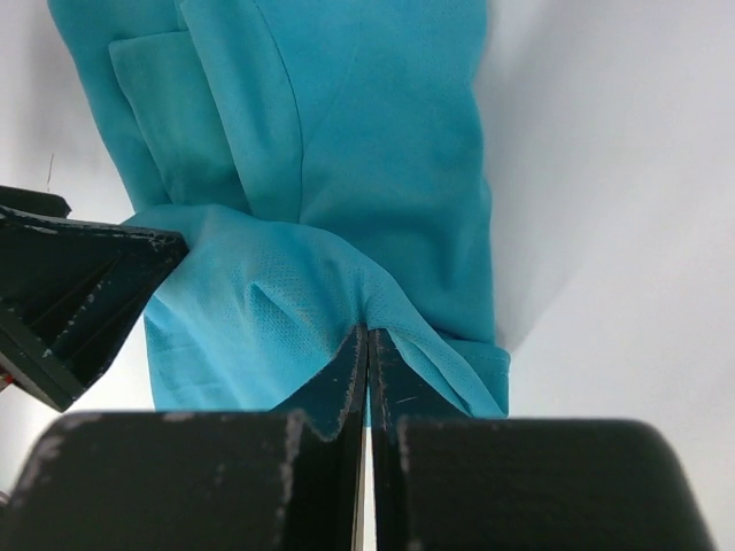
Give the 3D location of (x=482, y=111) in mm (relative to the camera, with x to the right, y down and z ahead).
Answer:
(51, -77, 208)

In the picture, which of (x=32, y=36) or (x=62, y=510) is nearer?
(x=62, y=510)

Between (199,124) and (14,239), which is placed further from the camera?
(199,124)

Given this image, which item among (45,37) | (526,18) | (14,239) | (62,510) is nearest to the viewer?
(62,510)

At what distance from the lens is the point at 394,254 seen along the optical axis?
0.220 m

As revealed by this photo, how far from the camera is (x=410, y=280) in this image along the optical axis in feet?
0.727

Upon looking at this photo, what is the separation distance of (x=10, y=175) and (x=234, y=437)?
1.143ft

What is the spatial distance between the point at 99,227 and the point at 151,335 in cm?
10.3

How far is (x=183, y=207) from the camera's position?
226mm

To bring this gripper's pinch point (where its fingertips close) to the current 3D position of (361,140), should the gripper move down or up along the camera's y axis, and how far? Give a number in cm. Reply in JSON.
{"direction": "up", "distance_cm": 8.2}

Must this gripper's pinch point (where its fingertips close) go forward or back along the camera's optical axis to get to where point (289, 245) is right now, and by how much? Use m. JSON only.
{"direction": "forward", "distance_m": 0.030}

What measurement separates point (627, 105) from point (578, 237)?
0.060 m

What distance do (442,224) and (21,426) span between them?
38.6cm

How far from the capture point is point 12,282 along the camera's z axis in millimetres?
147

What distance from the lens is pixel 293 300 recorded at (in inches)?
6.49

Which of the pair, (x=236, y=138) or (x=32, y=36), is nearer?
(x=236, y=138)

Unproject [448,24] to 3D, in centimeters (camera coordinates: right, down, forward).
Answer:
(3.3, -11.0, 19.3)

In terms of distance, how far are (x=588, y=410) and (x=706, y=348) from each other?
0.064 m

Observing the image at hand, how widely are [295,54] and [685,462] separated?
11.25 inches

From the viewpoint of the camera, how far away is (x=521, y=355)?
0.239 m

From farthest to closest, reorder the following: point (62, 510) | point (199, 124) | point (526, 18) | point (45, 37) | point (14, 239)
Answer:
1. point (45, 37)
2. point (199, 124)
3. point (526, 18)
4. point (14, 239)
5. point (62, 510)

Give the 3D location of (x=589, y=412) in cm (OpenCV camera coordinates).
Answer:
(11.6, 7.2, 23.9)

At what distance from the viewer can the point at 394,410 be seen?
77mm

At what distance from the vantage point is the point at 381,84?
205 mm

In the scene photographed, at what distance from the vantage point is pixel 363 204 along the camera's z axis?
0.216 m

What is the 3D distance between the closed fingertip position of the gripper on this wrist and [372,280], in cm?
2.4

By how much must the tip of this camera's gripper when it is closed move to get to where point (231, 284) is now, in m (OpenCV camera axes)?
(-0.056, -0.015, 0.033)
